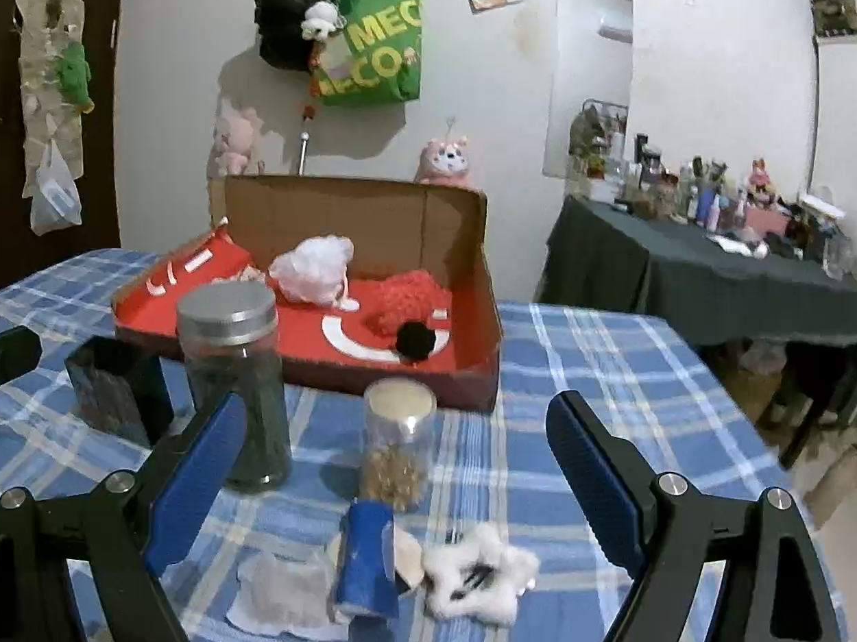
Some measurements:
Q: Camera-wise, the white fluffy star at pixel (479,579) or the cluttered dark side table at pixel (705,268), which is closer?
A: The white fluffy star.
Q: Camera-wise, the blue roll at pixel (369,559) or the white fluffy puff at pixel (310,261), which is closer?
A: The blue roll.
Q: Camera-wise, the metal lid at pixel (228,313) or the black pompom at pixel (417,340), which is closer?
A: The metal lid.
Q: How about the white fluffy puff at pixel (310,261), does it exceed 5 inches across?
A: No.
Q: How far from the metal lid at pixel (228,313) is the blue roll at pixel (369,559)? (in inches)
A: 5.6 inches.
